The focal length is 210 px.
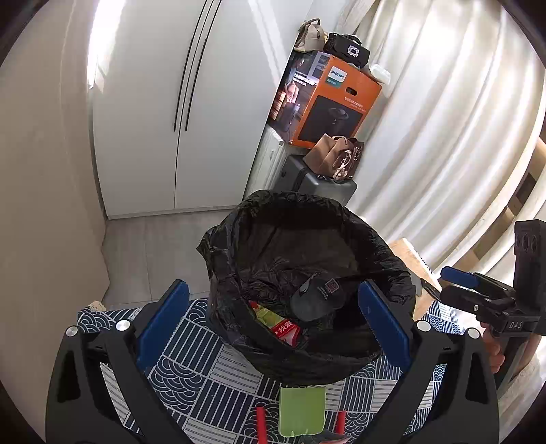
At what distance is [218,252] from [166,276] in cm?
106.3

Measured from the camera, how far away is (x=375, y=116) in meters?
1.007

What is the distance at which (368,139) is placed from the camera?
1.086 meters

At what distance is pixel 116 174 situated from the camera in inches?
37.18

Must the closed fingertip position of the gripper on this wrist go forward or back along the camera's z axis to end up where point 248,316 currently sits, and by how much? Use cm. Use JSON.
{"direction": "forward", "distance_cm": 2.5}

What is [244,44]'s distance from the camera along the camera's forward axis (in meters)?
0.754

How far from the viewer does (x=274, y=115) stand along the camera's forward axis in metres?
1.141

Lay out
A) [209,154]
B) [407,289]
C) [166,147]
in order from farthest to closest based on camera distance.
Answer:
[209,154] > [166,147] > [407,289]

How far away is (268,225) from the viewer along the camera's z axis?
31.2 centimetres

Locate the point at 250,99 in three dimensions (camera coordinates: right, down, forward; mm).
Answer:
(-116, -676, 1015)

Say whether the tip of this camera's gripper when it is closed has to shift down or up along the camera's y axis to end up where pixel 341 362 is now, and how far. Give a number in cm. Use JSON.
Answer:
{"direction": "down", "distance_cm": 8.1}

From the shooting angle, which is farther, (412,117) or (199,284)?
(199,284)

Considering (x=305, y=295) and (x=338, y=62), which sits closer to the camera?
(x=305, y=295)

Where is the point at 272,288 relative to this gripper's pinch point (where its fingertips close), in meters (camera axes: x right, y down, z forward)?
(0.001, 0.084, 0.232)

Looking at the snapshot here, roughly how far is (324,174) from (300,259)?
75.6cm

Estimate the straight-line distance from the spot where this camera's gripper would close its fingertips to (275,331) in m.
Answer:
0.173

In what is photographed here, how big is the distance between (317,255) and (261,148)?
41.89 inches

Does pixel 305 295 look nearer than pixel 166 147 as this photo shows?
Yes

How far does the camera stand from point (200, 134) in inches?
41.19

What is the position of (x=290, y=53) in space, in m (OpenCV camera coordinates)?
(0.098, -0.915, 0.872)

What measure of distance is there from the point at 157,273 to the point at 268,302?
974 mm

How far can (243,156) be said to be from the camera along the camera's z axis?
1.286 m

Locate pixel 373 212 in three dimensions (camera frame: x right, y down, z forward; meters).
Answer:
(0.589, -0.057, 1.120)

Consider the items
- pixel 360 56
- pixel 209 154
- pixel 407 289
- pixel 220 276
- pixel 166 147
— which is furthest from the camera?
pixel 209 154

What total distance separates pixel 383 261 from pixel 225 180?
4.053 feet

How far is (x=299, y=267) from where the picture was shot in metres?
0.382

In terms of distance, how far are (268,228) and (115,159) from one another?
108.0 cm
